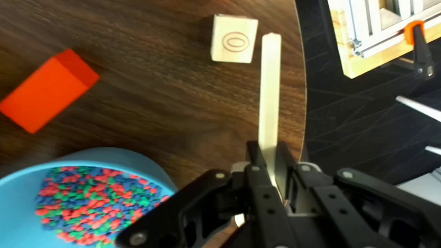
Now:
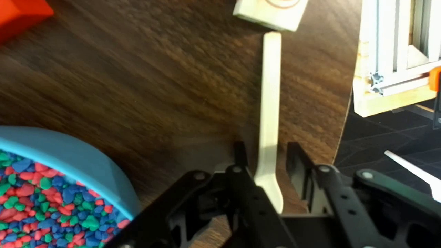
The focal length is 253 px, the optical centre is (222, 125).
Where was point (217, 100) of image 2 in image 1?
[212, 107]
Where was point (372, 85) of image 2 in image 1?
[354, 49]
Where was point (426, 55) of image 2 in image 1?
[398, 14]
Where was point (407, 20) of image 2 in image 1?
out of view
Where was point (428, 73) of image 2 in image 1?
[403, 30]
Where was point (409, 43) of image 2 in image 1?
[380, 7]
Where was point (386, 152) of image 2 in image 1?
[397, 98]
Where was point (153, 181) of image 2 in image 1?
[180, 167]
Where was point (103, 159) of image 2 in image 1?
[146, 160]
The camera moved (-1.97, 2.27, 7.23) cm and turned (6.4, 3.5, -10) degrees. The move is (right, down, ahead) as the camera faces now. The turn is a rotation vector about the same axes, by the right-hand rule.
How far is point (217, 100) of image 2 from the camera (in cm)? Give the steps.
In image 1: (212, 107)
Lens distortion: small
Without the rotation = (212, 107) rotated by (-6.4, -3.5, 10) degrees = (197, 132)
Shift in y = 132 - 100 = 32 px
Pixels from centre = 132 - 125 = 7 px
Depth = (focal length * move down - pixels from centre * move ahead) / shift = (253 * 2.27 - 7 * 7.23) / 32 = (574.31 - 50.61) / 32 = 523.7 / 32 = 16.4 cm
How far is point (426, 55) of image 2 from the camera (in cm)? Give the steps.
In image 1: (398, 14)
Lens distortion: small
Without the rotation = (398, 14) rotated by (-6.4, -3.5, 10) degrees = (383, 78)
Shift in x = 383 - 426 = -43 px
Pixels from centre = 383 - 222 = 161 px
Depth = (focal length * move right - pixels from centre * move ahead) / shift = (253 * (-1.97) - 161 * 7.23) / (-43) = (-498.41 - 1164.03) / (-43) = -1662.44 / (-43) = 38.7 cm
